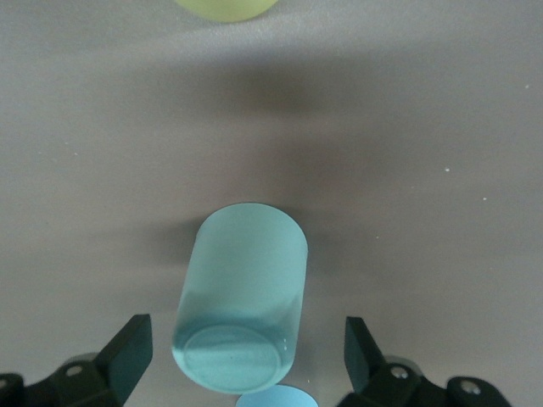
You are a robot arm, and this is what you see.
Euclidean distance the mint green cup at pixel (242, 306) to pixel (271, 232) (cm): 5.8
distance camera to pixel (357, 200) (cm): 20.0
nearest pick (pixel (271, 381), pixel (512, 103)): pixel (271, 381)
